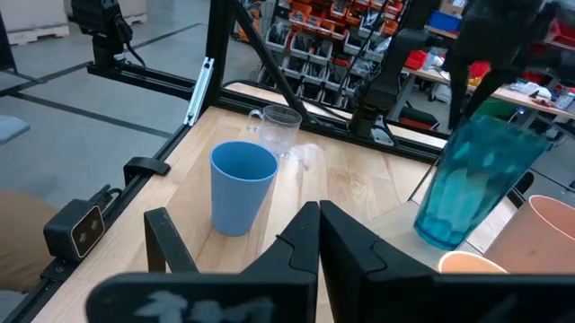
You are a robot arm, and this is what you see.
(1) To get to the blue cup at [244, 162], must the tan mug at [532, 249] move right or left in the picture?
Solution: Left
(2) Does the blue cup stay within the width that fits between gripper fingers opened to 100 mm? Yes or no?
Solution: Yes
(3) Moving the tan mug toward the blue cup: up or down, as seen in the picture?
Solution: Up
